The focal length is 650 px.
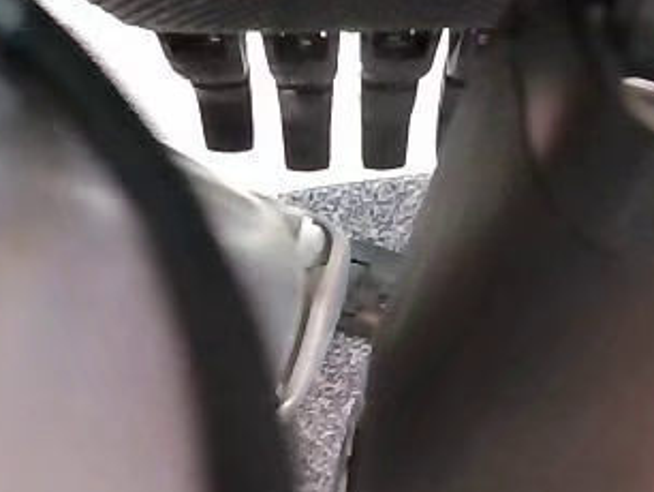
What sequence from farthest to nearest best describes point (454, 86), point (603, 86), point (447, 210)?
point (454, 86) > point (447, 210) > point (603, 86)

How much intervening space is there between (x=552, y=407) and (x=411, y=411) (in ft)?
0.06

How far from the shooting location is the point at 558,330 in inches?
2.48

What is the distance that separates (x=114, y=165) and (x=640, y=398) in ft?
0.21

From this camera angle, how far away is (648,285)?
5.7cm

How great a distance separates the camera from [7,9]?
6.8 cm

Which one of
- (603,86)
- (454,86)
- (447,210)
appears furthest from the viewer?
(454,86)

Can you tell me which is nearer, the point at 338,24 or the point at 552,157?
the point at 552,157

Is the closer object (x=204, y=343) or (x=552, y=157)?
(x=552, y=157)

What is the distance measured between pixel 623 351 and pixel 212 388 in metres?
0.05

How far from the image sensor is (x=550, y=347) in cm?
6.5

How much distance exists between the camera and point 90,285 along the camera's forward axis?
0.08 metres

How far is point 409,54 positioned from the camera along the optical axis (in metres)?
0.11

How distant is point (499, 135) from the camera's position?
64 millimetres

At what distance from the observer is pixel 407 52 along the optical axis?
4.37 inches

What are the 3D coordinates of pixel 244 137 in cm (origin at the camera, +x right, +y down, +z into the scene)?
(-1.9, -2.5, 15.4)

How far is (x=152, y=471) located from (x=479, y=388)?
0.05m

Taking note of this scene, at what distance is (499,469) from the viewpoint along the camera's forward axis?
0.08m

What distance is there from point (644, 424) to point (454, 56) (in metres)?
0.08

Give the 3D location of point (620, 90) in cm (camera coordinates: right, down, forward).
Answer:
(2.5, -1.3, 5.3)

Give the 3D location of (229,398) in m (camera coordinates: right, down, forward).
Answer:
(-0.011, 0.018, 0.080)

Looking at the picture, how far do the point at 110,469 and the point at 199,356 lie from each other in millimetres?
19

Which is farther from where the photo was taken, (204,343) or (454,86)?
(454,86)
